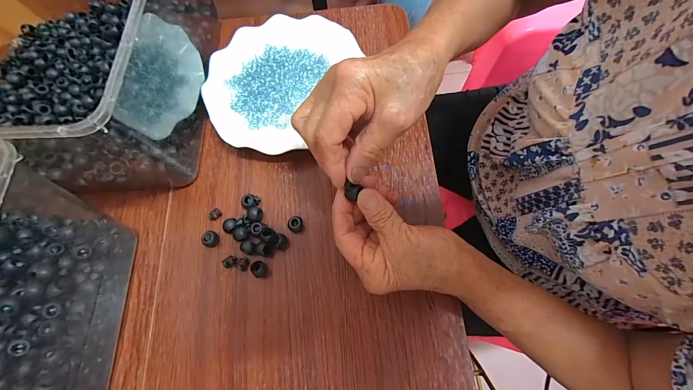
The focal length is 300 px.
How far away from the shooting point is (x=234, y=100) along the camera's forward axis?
340mm

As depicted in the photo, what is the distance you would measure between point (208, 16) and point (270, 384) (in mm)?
413

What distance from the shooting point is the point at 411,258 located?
22.1 cm

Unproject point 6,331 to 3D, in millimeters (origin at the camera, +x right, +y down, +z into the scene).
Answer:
(-251, 101, 219)

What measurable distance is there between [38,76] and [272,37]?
29.5 centimetres

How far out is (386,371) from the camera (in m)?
0.26

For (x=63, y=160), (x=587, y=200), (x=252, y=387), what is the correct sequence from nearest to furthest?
(x=587, y=200) < (x=252, y=387) < (x=63, y=160)

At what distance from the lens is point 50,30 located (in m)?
0.40

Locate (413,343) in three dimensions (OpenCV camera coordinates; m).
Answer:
(0.060, 0.132, 0.264)

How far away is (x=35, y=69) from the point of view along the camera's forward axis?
1.206 ft

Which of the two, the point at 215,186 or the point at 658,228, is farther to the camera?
the point at 215,186

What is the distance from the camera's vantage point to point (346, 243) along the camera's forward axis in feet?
0.77

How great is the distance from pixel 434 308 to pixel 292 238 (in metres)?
0.15

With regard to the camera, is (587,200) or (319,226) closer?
(587,200)

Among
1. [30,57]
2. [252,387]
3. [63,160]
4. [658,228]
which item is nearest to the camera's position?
[658,228]

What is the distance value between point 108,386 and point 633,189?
447mm

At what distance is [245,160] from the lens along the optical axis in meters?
0.33

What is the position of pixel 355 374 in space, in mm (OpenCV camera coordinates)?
(8, 157, 259)

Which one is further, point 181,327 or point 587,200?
point 181,327

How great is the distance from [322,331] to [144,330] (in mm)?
169

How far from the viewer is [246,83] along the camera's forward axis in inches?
13.60

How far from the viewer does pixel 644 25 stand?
0.641ft

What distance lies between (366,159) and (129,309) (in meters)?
0.27
